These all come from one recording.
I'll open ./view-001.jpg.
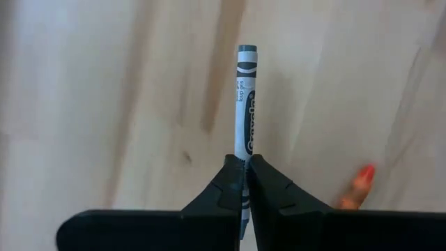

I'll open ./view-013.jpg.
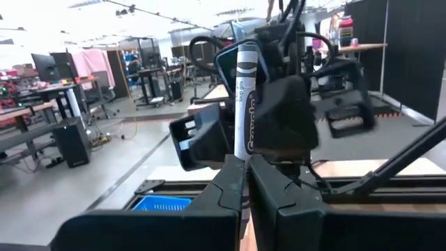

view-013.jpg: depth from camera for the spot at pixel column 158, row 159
Around 286.4 centimeters
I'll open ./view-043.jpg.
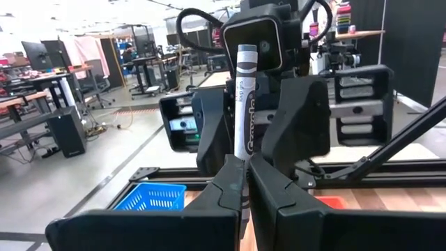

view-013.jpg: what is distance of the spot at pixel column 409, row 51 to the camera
Around 300.5 centimeters
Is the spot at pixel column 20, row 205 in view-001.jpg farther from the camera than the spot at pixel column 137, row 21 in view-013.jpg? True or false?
False
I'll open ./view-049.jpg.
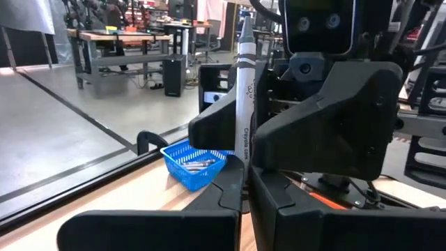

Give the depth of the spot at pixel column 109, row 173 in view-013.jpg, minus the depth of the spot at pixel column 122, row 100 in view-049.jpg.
-48.7 centimeters
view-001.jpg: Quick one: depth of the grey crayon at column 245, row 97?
Around 9.2 centimeters
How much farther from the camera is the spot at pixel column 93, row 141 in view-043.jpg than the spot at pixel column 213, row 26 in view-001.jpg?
328.4 centimeters
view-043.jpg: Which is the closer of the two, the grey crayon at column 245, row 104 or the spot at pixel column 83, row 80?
The grey crayon at column 245, row 104
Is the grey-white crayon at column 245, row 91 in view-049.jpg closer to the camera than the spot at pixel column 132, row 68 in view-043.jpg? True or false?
True
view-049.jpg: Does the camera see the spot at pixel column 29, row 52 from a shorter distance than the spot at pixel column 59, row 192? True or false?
False
